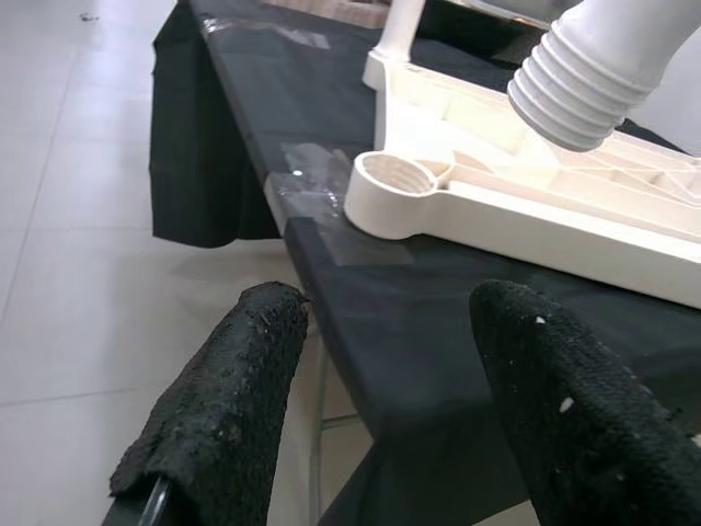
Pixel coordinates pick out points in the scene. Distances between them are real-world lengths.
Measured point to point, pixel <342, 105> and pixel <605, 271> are 26 centimeters apart.
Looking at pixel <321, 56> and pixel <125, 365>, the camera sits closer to pixel <321, 56>.
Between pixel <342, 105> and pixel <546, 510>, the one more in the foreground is pixel <546, 510>.
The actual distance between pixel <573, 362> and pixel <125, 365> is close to 100 centimeters.
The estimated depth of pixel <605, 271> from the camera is 29 centimeters.
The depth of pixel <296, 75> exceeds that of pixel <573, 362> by 38 centimeters.
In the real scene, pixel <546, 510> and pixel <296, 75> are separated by 44 centimeters, point to point.
